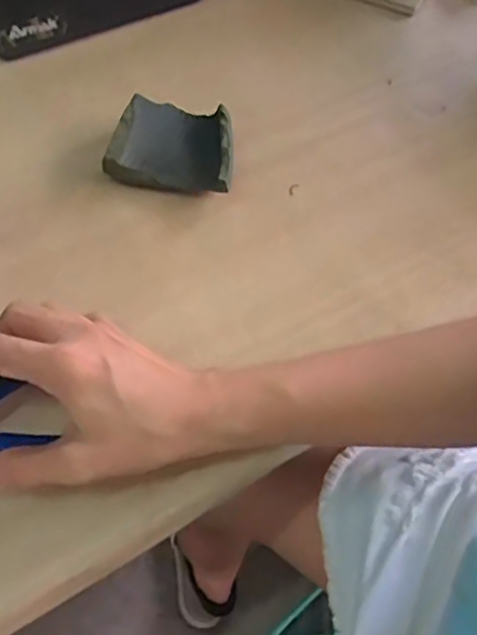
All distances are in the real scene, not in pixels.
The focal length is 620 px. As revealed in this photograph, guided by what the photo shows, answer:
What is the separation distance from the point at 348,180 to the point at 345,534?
0.302 meters

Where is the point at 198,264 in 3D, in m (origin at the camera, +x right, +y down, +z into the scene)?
(-0.027, -0.037, 0.422)

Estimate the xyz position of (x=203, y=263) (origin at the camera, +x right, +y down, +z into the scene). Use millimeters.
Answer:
(-24, -38, 422)

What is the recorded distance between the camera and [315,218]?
0.453 m

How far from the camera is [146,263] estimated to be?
424mm

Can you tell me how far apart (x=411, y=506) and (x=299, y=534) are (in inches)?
6.19

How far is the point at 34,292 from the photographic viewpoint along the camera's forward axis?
404 millimetres

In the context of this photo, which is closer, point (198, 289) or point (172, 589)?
point (198, 289)

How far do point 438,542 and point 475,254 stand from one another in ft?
0.753

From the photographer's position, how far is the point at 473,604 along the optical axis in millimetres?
407

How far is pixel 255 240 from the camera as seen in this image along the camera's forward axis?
0.442 metres

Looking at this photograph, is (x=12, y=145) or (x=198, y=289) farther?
(x=12, y=145)

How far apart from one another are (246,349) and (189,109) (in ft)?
0.719

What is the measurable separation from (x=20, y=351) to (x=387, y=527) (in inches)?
13.22

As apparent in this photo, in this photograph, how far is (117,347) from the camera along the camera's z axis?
0.331 meters

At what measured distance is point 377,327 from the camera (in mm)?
414

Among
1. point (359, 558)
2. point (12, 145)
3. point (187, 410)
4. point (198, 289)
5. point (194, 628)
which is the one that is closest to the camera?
point (187, 410)

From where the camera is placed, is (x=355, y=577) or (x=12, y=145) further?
(x=355, y=577)

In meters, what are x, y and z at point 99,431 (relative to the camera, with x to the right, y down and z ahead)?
(-0.067, 0.054, 0.311)

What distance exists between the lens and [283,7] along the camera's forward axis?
581mm

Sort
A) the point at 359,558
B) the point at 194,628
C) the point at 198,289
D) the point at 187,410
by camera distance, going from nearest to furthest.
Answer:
1. the point at 187,410
2. the point at 198,289
3. the point at 359,558
4. the point at 194,628

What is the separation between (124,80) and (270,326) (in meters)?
0.268

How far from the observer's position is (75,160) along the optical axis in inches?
18.47
